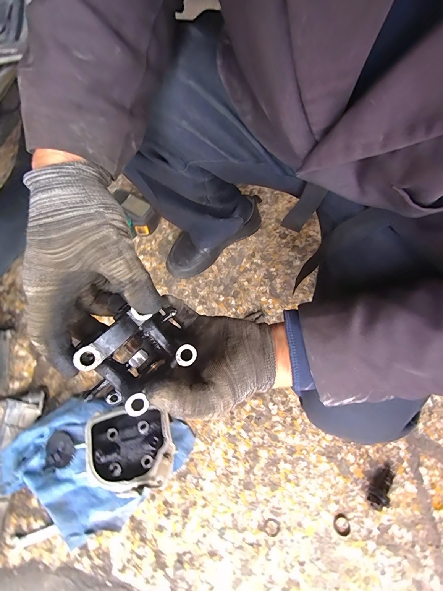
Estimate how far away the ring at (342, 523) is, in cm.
48.6
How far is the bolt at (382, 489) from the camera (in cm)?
49.6
